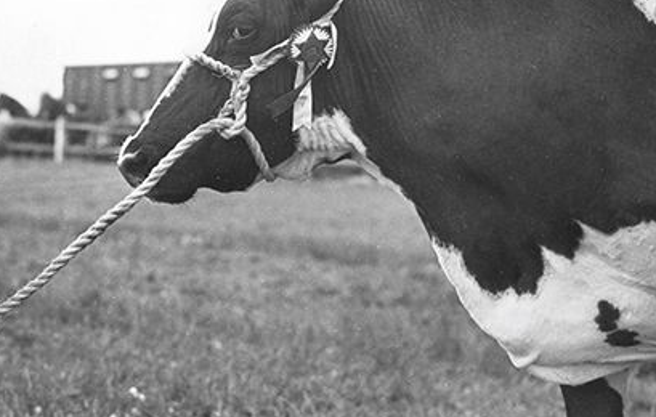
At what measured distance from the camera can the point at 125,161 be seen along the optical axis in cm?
307

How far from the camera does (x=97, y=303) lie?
687cm

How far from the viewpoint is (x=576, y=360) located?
9.84 feet

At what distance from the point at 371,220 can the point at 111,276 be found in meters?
6.62

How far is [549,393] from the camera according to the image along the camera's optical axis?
5704 millimetres

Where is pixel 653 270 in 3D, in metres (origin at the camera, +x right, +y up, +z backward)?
(0.81, -0.15, -2.84)

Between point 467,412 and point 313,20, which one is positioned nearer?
point 313,20

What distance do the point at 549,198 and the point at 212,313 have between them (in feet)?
13.9

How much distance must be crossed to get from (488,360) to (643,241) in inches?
133

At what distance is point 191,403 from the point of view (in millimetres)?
4900

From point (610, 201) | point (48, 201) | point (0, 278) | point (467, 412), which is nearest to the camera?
point (610, 201)

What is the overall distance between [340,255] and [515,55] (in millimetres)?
7176

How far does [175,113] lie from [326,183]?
61.5ft

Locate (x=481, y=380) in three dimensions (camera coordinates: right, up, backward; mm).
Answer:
(790, -886, -5820)

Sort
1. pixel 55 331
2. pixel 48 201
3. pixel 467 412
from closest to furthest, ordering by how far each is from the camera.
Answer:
pixel 467 412 → pixel 55 331 → pixel 48 201

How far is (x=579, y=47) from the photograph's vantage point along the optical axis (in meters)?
2.92

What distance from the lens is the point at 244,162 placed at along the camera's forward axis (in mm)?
3136

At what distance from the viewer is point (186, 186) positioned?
124 inches

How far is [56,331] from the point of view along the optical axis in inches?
242

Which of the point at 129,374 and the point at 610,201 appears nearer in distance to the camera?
the point at 610,201

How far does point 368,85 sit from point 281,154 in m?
0.31

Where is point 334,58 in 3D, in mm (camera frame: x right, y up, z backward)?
(17, 403, -3056)

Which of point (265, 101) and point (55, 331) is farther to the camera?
point (55, 331)
